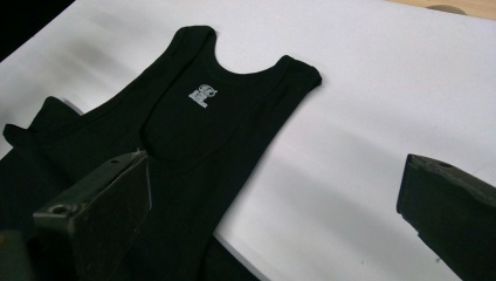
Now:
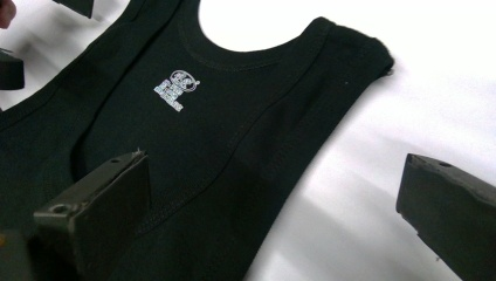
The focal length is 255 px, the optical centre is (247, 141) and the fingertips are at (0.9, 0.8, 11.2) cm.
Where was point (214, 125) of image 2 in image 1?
[226, 115]
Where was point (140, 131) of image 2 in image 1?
[180, 120]
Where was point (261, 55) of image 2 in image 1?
[253, 76]
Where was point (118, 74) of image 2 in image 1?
[164, 87]
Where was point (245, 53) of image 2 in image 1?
[243, 74]
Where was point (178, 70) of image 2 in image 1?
[203, 84]
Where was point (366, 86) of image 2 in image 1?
[307, 91]
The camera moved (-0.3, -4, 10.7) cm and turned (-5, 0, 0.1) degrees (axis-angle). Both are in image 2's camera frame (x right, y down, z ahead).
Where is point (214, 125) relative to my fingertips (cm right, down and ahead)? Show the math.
Match in image 1: (226, 115)
Lens distortion: small
Corrected for the turn = (226, 115) rotated by (5, 0, -0.1) degrees = (226, 92)
Disparity in y = 92 − 125 = -33 px
Pixels from centre = 92 − 141 = -49 px
Depth = (focal length × move down − pixels from centre × move ahead) ÷ disparity = (255 × (-4) − (-49) × 10.7) ÷ (-33) = (-1020 − (-524.3)) ÷ (-33) = -495.7 ÷ (-33) = 15.0 cm
Right of the camera = (x − centre x) × depth ÷ focal length = (214 − 247) × 15.0 ÷ 255 = -1.9 cm
Down from the camera = (y − centre y) × depth ÷ focal length = (125 − 141) × 15.0 ÷ 255 = -0.9 cm
From the fingertips = (right, down, depth) − fingertips = (-1.9, -0.9, 15.0) − (0.9, 0.8, 11.2) = (-2.8, -1.7, 3.8) cm
Between the fingers? no
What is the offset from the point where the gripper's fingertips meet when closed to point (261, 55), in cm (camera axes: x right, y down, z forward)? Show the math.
Match in image 1: (253, 76)
Lens distortion: small
Corrected for the turn = (253, 76) rotated by (5, 0, -0.1) degrees = (253, 52)
Disparity in x = 253 − 261 = -8 px, too small to triangulate
Estimated depth ≈ 15.1 cm
Right of the camera = (x − centre x) × depth ÷ focal length = (261 − 247) × 15.1 ÷ 255 = 0.8 cm
Down from the camera = (y − centre y) × depth ÷ focal length = (55 − 141) × 15.1 ÷ 255 = -5.1 cm
From the fingertips = (right, down, depth) − fingertips = (0.8, -5.1, 15.1) − (0.9, 0.8, 11.2) = (-0.1, -5.9, 3.9) cm
Between the fingers? no
